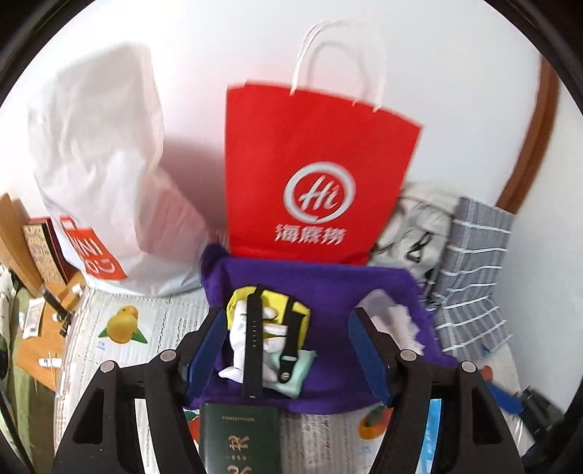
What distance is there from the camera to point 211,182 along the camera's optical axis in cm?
36.3

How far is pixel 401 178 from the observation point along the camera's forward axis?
25.5 cm

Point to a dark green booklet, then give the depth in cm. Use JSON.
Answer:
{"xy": [240, 438], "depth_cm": 15.1}

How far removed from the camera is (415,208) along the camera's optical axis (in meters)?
0.315

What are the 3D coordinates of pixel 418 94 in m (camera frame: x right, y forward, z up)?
(0.226, 0.265, 0.275)

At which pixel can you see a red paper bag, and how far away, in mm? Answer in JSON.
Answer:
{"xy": [313, 164], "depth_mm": 235}

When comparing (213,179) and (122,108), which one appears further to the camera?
(213,179)

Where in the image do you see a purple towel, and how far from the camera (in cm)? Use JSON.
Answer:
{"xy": [328, 287], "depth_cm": 35.4}

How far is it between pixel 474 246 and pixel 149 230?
0.465m

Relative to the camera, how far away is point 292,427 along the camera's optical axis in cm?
21.1

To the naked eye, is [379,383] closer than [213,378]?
Yes

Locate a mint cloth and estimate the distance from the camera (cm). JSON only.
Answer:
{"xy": [299, 375], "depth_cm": 24.9}

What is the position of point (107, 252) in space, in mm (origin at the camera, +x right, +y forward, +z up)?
(-195, 185, 1)

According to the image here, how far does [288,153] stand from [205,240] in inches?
6.85

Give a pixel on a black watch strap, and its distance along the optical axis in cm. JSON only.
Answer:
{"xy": [253, 350], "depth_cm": 22.6}

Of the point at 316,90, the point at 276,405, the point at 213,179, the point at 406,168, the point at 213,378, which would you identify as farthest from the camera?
the point at 213,179

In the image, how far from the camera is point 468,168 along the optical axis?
1.214 ft

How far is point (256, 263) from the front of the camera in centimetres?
33.4

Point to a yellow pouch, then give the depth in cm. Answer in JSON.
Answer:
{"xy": [238, 295], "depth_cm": 28.8}

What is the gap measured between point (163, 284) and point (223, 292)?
0.087 m

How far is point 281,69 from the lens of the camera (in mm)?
243

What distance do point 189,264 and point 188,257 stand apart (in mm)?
13

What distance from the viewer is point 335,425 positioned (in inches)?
8.50
